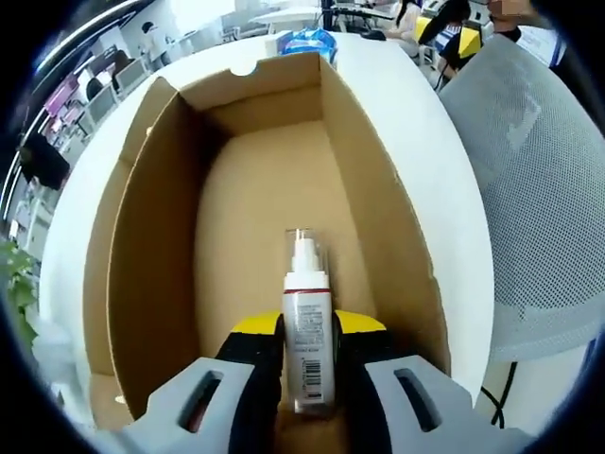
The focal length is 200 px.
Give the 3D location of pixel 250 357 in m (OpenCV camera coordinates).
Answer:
(-0.022, 0.050, 0.061)

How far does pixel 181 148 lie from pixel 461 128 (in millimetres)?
387

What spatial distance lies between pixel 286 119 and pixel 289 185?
0.09 meters

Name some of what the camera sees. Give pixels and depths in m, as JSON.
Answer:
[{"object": "shoe box", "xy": [161, 227], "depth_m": 0.128}, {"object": "spray bottle", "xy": [308, 336], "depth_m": 0.098}]

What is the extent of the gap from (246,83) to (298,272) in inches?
7.17

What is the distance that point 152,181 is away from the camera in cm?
12.0

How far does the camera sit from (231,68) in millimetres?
138

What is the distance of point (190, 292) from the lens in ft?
0.48

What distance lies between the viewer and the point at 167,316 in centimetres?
11.1

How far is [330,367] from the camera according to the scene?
0.09m

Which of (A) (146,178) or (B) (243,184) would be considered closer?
(A) (146,178)

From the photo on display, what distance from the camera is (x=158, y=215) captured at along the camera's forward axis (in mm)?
126

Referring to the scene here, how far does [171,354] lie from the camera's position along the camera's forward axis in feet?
0.32

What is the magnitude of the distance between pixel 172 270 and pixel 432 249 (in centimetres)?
22.5

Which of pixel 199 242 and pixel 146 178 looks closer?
pixel 146 178

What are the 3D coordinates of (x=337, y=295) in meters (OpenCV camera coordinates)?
(0.021, 0.053, 0.141)

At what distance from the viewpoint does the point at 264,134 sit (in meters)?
0.21

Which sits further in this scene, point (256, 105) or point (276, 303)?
point (256, 105)
